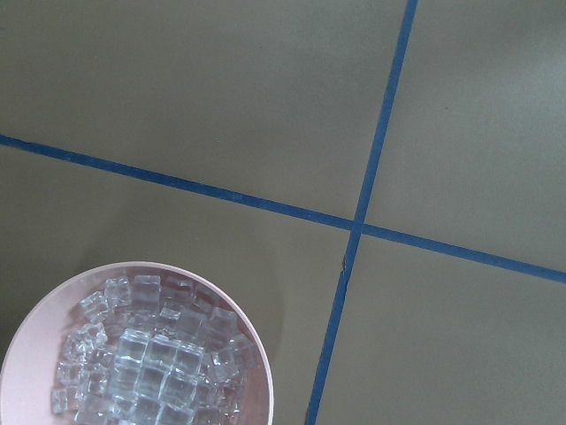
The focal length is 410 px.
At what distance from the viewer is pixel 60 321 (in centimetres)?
33.9

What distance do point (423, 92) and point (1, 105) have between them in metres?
0.42

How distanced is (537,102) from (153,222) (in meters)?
0.40

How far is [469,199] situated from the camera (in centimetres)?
40.1

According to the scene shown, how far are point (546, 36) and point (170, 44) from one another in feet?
1.23

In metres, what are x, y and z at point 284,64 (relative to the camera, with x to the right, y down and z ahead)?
(0.000, -0.145, 0.405)

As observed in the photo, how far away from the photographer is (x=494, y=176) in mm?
402

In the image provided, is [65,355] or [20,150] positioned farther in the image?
[20,150]

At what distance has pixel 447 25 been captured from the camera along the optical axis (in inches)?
16.00

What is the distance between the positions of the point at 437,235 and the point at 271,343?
19.3 centimetres

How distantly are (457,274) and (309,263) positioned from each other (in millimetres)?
146

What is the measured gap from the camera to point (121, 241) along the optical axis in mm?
398

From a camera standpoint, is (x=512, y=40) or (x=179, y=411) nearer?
(x=179, y=411)

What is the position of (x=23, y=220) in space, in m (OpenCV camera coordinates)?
(-0.254, 0.010, 0.398)

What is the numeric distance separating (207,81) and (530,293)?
37.9 centimetres

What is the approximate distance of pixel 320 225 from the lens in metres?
0.40

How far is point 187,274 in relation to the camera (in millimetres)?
301

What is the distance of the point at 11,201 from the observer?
399 millimetres

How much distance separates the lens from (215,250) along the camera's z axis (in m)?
0.40

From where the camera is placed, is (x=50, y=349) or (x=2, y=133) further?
(x=2, y=133)

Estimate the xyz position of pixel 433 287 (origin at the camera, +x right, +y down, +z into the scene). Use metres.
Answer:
(0.146, 0.074, 0.399)
